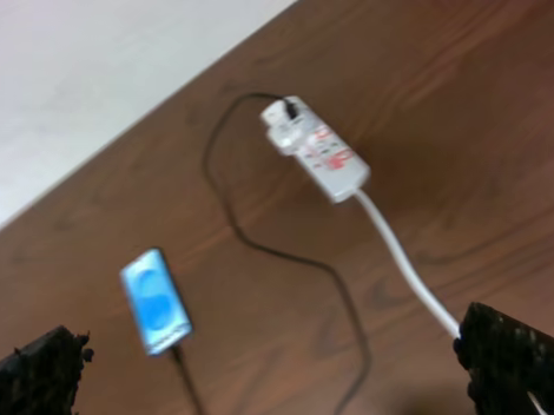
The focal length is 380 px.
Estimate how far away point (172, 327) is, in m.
0.560
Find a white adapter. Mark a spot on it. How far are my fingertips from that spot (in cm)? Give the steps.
Where the fingertips would meet: at (253, 351), depth ≈ 9.5 cm
White adapter: at (301, 136), depth ≈ 56.5 cm
Forward = object depth − fingertip depth = 56.5 − 9.5 = 47.0 cm
Right of the fingertips ≈ 6.9 cm
Down from the fingertips ≈ -14.4 cm
Total distance = √(forward² + right² + down²) = √(47.0² + 6.9² + (-14.4)²) = 49.6 cm
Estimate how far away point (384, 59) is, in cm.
62.2
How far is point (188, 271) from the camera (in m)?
0.595
